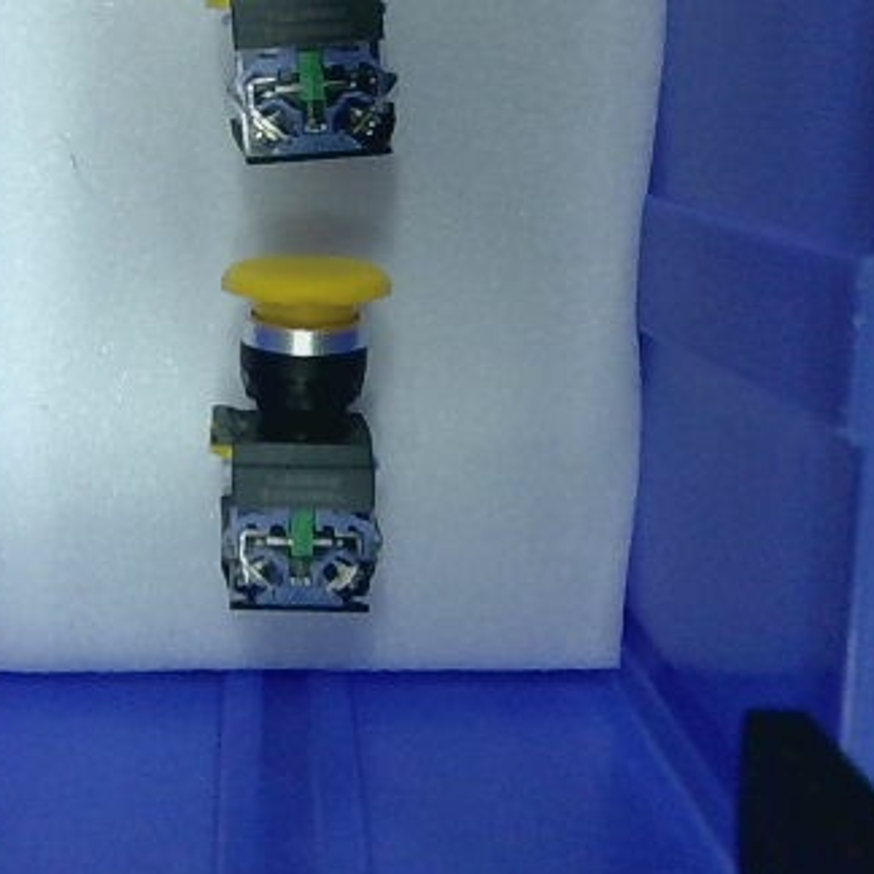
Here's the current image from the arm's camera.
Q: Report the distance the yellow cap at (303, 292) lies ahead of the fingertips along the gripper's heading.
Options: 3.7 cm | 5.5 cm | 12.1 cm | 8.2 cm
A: 12.1 cm
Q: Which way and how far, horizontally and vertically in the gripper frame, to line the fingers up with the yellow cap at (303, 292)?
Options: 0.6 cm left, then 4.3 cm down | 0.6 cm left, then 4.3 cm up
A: 0.6 cm left, then 4.3 cm up
